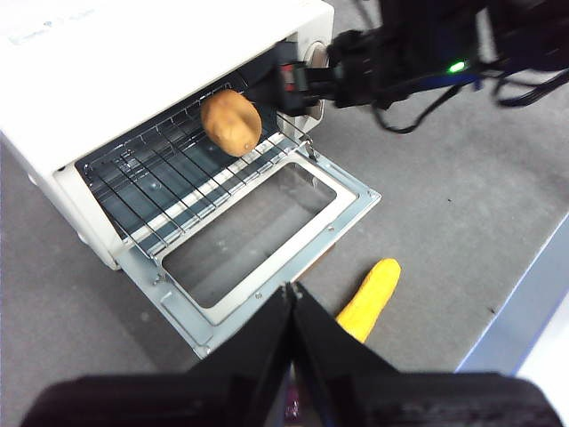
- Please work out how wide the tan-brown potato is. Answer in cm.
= 8.1
